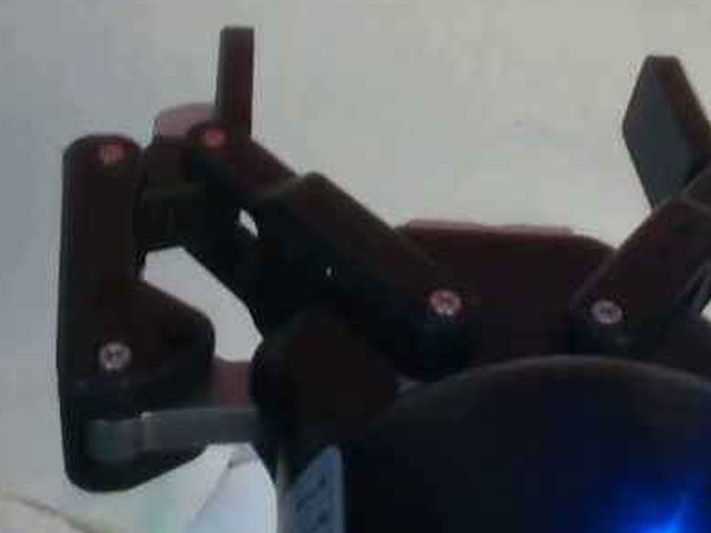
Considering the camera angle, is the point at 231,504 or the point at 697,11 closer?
the point at 697,11

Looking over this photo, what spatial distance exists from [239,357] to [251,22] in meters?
0.22

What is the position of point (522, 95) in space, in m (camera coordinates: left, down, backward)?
(-0.083, -0.085, -0.551)

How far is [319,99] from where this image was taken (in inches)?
21.03

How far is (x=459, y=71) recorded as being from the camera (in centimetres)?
53.5

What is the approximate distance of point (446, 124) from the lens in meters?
0.56

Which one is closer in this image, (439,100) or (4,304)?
(439,100)

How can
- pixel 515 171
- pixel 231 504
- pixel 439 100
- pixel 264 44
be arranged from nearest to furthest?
pixel 264 44 < pixel 439 100 < pixel 515 171 < pixel 231 504

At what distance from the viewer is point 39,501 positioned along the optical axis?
27.94 inches

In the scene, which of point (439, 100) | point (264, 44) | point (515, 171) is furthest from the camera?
point (515, 171)

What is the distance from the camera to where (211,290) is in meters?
0.61

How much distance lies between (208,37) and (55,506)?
1.168ft

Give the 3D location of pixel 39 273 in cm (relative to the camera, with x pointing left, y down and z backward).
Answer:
(16.9, 0.4, -58.5)

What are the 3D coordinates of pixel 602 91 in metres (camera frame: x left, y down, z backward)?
(-0.123, -0.087, -0.557)

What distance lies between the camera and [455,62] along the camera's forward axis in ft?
1.75

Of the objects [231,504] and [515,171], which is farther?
[231,504]

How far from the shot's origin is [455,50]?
1.729ft

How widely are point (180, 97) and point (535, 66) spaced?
0.17 m

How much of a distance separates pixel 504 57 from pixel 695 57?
0.317 feet

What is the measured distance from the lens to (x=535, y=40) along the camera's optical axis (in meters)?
0.53

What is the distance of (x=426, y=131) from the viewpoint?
55.8 cm

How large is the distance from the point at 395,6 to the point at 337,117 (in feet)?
0.21

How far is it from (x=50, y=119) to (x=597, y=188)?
28.9 centimetres
